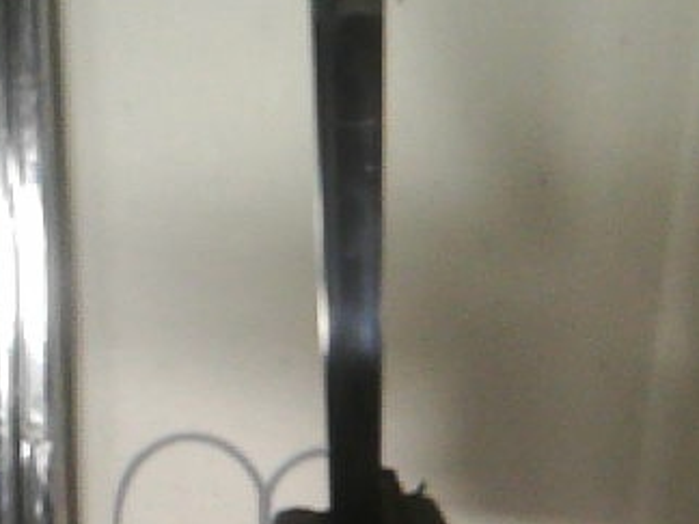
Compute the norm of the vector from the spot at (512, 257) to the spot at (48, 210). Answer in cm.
Looks like 6.8 centimetres.
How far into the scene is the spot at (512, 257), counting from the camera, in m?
About 0.145 metres.
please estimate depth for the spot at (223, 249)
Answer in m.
It's 0.153 metres away.
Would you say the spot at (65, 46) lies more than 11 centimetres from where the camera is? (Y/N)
Y
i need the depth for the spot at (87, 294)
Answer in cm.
The spot at (87, 294) sits about 15.9 centimetres away.
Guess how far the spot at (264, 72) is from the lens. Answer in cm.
The depth is 14.7 centimetres.
